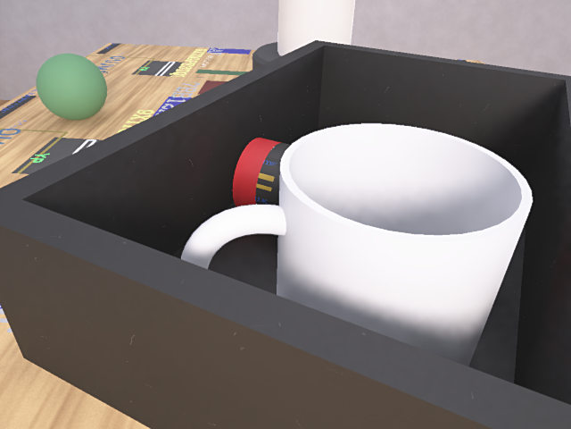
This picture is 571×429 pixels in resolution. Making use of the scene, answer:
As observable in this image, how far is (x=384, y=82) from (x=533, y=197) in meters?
0.141

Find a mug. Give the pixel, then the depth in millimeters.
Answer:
(380,264), 126 millimeters

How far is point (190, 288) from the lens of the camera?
0.391ft

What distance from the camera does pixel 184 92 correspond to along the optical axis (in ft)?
1.579

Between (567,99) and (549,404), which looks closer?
(549,404)

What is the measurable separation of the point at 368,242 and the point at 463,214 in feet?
0.259

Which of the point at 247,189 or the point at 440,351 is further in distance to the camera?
the point at 247,189

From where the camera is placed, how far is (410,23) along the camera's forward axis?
2.362m

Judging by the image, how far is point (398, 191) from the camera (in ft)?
0.660

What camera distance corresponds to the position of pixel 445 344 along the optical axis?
14.5 cm

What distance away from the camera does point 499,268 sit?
0.447 feet

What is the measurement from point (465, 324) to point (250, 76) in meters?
0.201

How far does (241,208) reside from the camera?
0.148m

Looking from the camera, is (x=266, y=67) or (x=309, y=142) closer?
(x=309, y=142)

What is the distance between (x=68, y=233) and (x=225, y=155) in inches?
5.47

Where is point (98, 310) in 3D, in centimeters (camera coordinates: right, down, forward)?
(-5.8, 3.0, 13.9)

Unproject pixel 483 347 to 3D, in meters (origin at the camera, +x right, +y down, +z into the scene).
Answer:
(0.087, 0.059, 0.198)

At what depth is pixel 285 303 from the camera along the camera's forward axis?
0.116 m
